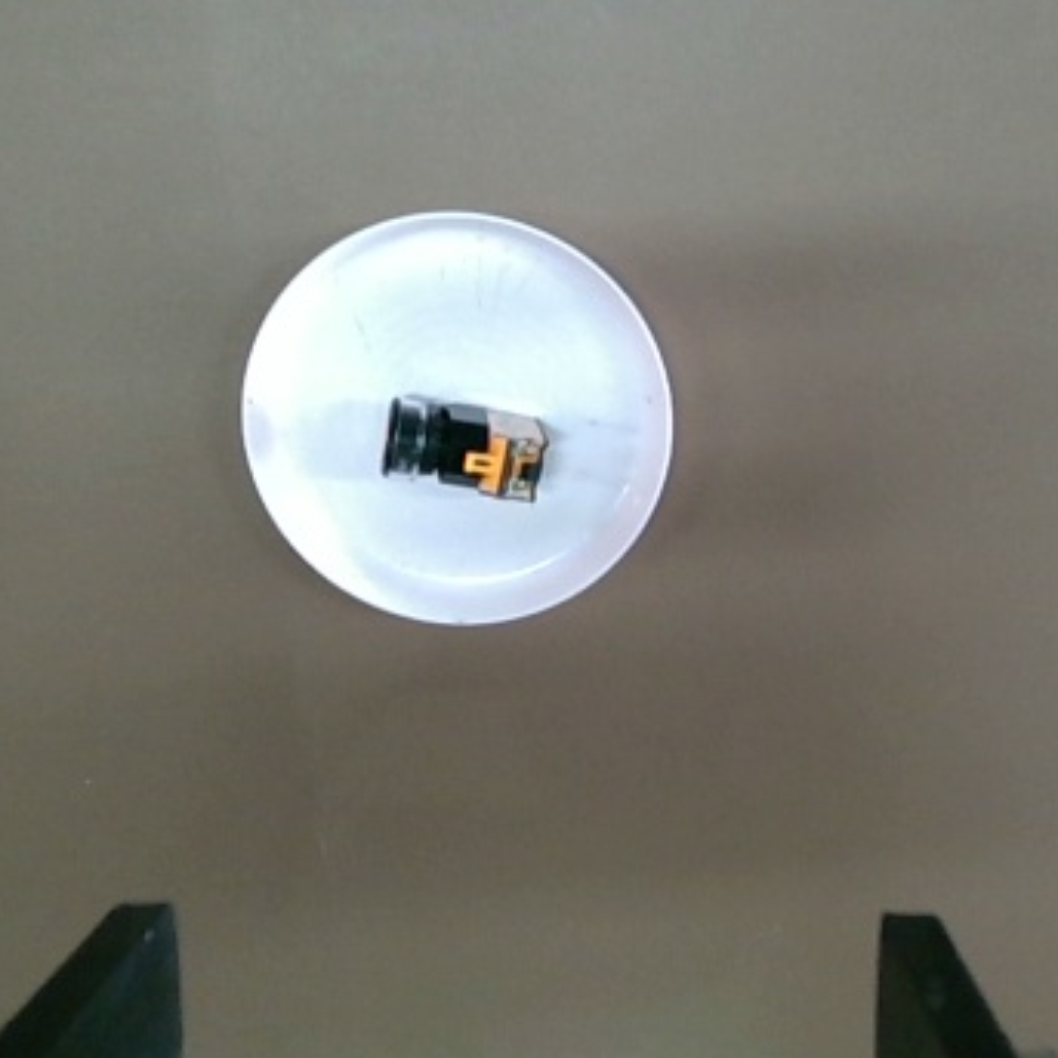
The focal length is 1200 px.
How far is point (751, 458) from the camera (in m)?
0.55
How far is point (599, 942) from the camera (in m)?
0.64
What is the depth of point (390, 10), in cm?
47.8
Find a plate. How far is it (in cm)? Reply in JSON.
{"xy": [458, 309], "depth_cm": 51.7}
